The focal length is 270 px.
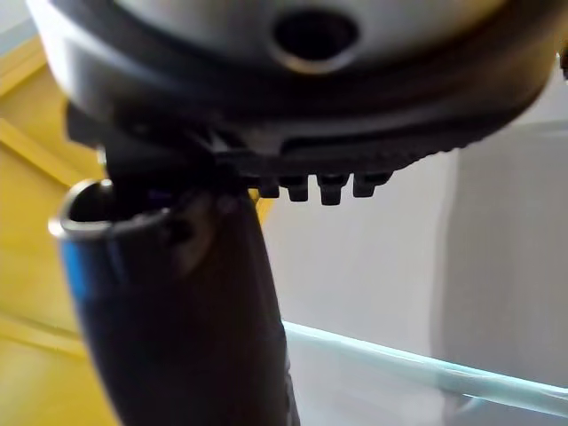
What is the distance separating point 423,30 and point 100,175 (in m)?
0.202

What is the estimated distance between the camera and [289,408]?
4.08 inches

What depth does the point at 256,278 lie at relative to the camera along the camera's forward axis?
0.066 meters

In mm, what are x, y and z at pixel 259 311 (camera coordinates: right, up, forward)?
(-8, -23, 68)

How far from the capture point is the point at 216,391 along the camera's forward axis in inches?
2.56

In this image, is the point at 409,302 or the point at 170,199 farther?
the point at 409,302

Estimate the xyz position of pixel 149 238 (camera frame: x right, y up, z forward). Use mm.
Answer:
(-26, -4, 50)

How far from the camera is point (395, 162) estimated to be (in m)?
0.059

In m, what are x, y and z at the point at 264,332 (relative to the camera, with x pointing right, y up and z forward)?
(-0.007, -0.030, 0.069)

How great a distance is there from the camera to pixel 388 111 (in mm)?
46

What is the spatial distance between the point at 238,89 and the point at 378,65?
0.023 meters

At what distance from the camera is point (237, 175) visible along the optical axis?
0.197 feet

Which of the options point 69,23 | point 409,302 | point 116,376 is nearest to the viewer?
point 69,23

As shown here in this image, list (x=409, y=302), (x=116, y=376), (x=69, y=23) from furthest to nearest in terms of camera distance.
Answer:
(x=409, y=302) > (x=116, y=376) > (x=69, y=23)

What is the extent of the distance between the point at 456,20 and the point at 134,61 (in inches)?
1.91

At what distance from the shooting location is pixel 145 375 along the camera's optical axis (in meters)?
0.060

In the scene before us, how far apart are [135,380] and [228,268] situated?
33mm

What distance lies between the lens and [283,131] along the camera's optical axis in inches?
1.90

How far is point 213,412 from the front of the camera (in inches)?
2.60

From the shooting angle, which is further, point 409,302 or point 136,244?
point 409,302

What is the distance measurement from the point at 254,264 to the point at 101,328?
3.4 centimetres
